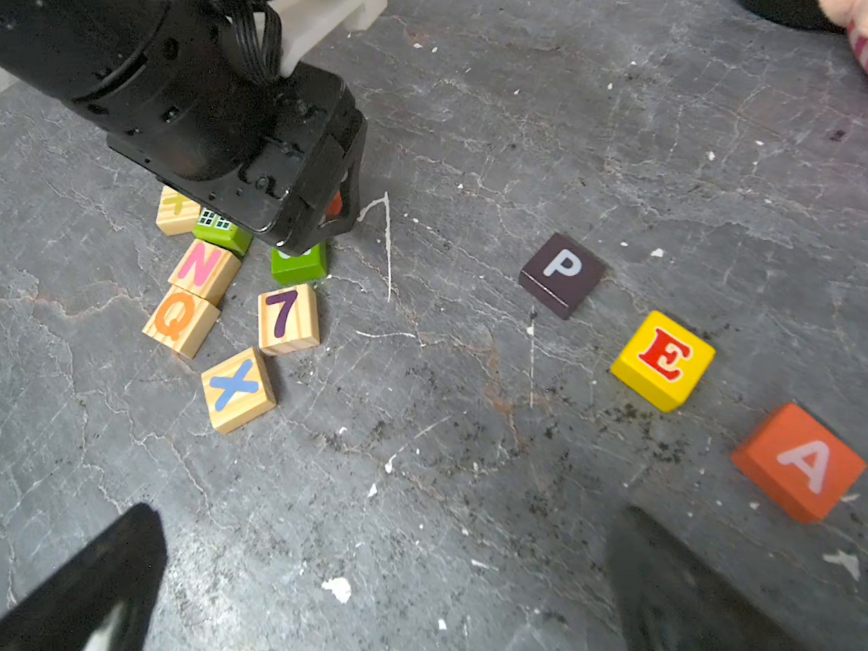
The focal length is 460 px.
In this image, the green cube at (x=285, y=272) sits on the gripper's left.
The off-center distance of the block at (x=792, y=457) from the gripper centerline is sixteen centimetres right.
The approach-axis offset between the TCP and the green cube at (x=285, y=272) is seventeen centimetres.
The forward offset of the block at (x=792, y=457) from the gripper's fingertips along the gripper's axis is seven centimetres.
